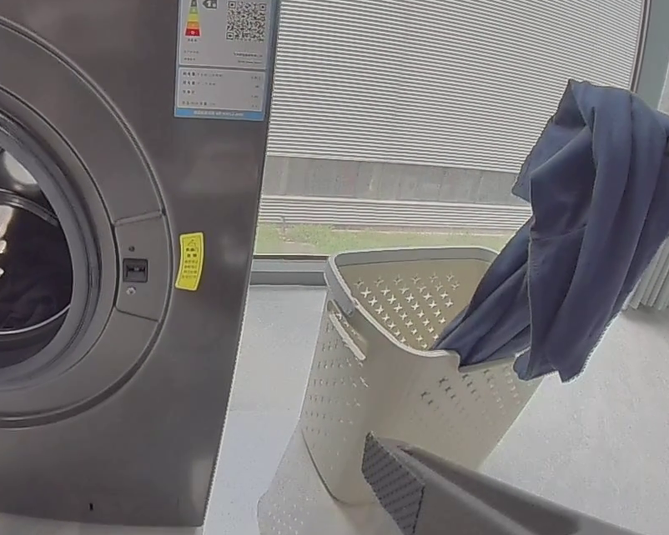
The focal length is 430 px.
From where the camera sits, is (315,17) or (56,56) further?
(315,17)

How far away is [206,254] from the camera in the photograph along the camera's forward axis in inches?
13.59

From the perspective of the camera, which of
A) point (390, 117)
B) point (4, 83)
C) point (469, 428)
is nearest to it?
point (4, 83)

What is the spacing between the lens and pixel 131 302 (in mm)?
352

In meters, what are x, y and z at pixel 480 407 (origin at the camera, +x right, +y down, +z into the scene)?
(0.225, 0.203, 0.664)

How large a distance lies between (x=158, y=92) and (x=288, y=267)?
38.91 inches

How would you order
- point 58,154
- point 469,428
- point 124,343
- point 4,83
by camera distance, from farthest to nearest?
point 469,428 → point 124,343 → point 58,154 → point 4,83

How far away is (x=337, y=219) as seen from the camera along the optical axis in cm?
131.2

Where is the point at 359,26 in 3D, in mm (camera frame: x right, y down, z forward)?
(101, -606, 1058)

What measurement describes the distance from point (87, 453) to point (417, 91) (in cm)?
117.2

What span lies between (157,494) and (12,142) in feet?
1.566

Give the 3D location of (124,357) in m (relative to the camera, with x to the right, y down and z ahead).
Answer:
(-0.194, 0.091, 0.380)

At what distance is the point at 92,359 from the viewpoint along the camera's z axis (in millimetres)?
372

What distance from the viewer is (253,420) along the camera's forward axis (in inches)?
31.99

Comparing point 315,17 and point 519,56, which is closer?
point 315,17

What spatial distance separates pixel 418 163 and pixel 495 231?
430 millimetres

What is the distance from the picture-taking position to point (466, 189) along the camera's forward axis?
144.9 centimetres

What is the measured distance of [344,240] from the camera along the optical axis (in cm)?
135.6

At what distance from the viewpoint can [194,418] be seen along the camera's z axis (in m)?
0.443

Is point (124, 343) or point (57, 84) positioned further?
point (124, 343)

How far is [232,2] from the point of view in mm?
256

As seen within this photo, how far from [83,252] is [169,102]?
14.6 centimetres

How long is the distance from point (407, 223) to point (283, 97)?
0.573 metres
